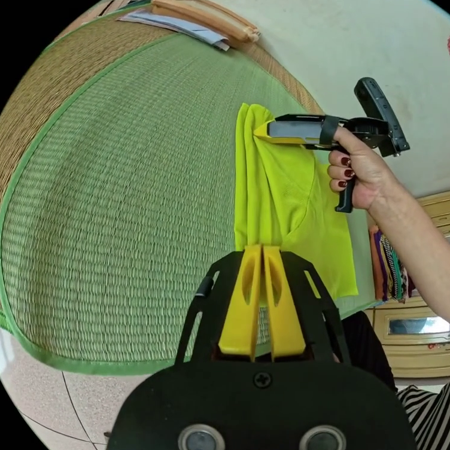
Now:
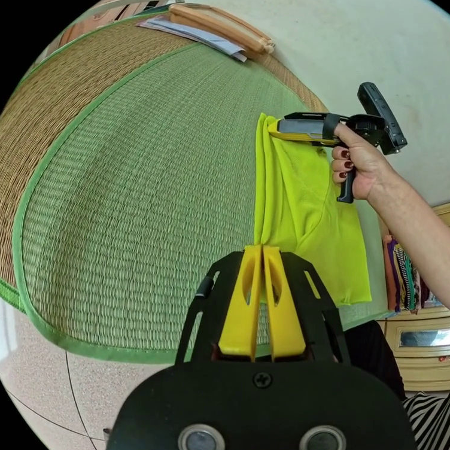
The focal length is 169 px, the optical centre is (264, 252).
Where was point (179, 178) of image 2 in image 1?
[149, 179]
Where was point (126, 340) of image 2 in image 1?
[107, 354]
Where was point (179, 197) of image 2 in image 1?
[149, 201]
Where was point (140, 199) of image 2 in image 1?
[108, 207]
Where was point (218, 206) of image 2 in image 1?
[192, 207]
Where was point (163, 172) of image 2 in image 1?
[131, 175]
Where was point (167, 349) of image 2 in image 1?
[147, 360]
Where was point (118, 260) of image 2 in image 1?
[90, 274]
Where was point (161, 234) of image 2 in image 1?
[131, 243]
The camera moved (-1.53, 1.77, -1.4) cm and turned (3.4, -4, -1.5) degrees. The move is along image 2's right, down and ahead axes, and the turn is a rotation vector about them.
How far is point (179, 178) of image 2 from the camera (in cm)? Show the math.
Same point in image 1: (149, 179)
Lens distortion: too large to triangulate
Depth ≈ 21.6 cm
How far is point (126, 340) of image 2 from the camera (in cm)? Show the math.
Same point in image 1: (107, 354)
Lens distortion: too large to triangulate
Depth ≈ 13.3 cm
